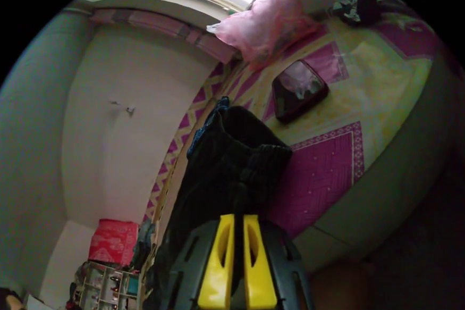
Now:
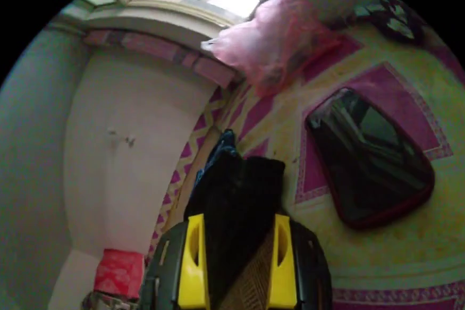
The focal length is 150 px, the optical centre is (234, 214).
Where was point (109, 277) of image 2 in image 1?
[103, 246]
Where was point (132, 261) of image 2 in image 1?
[126, 230]
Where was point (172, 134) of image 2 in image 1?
[171, 106]
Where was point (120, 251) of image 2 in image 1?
[115, 220]
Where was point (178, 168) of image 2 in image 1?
[176, 138]
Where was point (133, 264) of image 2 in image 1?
[127, 233]
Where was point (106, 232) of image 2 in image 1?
[102, 200]
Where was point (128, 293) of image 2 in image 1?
[121, 261]
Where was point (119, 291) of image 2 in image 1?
[113, 259]
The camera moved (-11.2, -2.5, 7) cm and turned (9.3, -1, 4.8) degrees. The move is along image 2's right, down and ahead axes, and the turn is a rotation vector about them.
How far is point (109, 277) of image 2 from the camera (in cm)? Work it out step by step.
Same point in image 1: (103, 246)
Lens distortion: too large to triangulate
Depth by eye ≈ 314.6 cm
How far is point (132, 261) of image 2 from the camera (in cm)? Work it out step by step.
Same point in image 1: (126, 230)
Lens distortion: too large to triangulate
Depth by eye ≈ 375.3 cm
